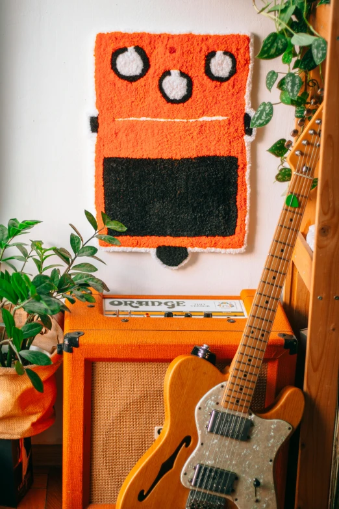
The orange robot face wall hanging is approximately 0.37 m in width.
The estimate for the length of the wooden guitar neck is 0.63 m.
Between the wooden guitar neck and the orange robot face wall hanging, the one closer to the camera is the wooden guitar neck.
Taking its longest dimension, the orange robot face wall hanging measures about 0.54 m.
